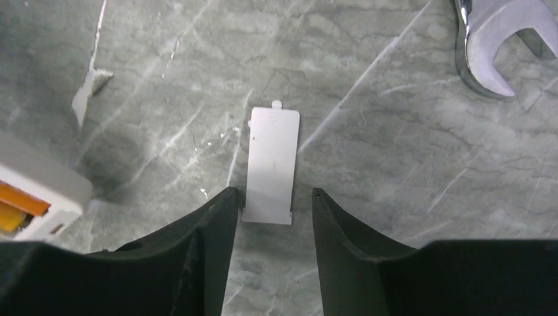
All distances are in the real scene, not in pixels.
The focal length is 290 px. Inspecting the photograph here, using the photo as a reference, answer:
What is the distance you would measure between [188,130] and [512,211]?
18.3cm

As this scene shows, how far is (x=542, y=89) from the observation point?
143mm

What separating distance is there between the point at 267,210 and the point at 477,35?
13.2 centimetres

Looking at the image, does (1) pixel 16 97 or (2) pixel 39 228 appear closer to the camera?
(2) pixel 39 228

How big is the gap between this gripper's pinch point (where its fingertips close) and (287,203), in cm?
1.2

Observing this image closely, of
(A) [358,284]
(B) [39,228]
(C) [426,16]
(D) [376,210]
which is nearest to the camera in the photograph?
(A) [358,284]

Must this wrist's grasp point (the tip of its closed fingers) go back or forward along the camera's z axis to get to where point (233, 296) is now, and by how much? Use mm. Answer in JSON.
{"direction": "forward", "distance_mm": 20}

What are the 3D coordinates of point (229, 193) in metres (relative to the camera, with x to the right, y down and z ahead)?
(-0.025, 0.017, 0.129)

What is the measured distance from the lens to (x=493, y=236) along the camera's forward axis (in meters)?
0.162

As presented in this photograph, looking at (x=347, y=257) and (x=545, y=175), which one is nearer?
(x=347, y=257)

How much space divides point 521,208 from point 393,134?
0.087 m

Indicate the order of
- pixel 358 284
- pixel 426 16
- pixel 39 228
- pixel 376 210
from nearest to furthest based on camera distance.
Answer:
pixel 358 284 < pixel 39 228 < pixel 426 16 < pixel 376 210

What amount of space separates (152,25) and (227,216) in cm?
9.6

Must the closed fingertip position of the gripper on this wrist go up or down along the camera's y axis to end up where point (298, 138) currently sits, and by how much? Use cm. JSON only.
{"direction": "up", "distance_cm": 2.8}

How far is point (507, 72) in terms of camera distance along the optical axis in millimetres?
141

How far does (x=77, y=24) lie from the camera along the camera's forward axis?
13.3cm

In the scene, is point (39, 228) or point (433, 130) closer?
point (39, 228)

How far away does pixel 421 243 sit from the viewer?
162mm

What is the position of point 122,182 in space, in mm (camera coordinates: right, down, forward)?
(-86, 14, 151)

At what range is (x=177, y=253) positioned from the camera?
6.7cm

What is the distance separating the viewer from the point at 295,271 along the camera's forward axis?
165 mm

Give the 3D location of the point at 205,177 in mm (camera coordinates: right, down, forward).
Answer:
(-42, 11, 151)

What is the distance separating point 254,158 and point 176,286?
9.1cm

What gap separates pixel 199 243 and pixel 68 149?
4.51 inches

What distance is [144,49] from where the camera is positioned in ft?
0.446

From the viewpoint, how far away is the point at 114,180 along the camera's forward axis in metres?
0.151

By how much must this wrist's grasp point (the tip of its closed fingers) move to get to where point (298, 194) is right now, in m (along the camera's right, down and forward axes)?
(0.013, 0.002, 0.005)
